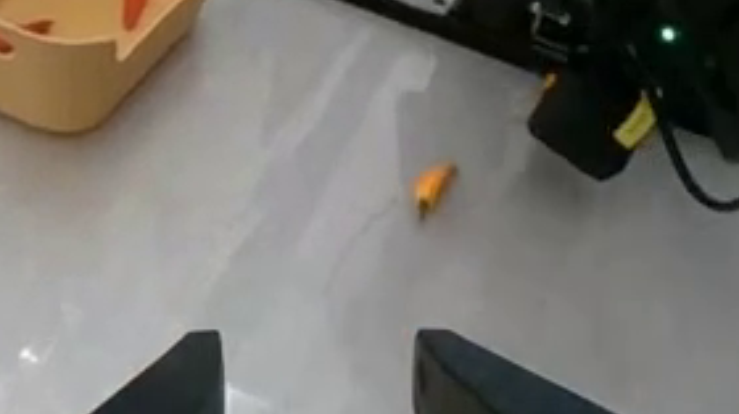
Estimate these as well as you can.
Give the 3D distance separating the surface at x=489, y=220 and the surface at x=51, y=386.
About 281 mm.
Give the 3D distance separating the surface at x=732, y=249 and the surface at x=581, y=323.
About 141 mm.
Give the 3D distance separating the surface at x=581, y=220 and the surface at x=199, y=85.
About 259 mm.
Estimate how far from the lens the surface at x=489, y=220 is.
About 539 mm.
